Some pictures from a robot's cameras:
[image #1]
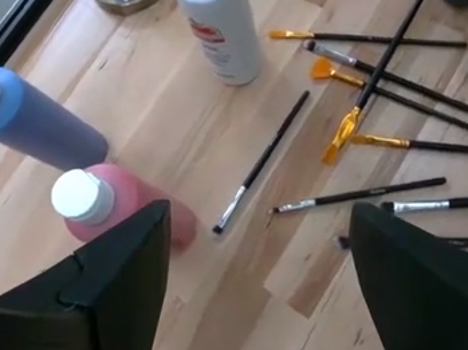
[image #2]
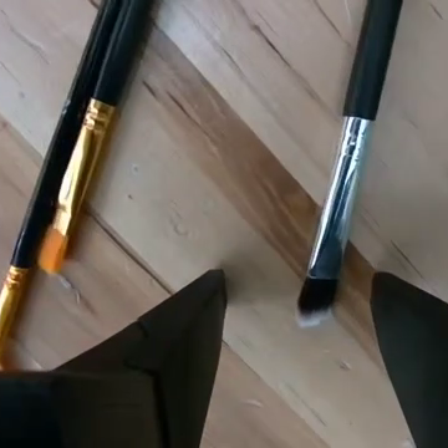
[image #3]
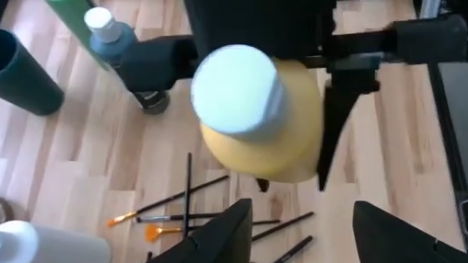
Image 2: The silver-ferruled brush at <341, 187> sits 0.032m from the gripper's fingertips.
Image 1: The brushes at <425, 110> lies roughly 0.306m from the fingertips.
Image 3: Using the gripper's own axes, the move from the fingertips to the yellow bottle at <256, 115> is 0.016m left, 0.041m up and 0.015m back.
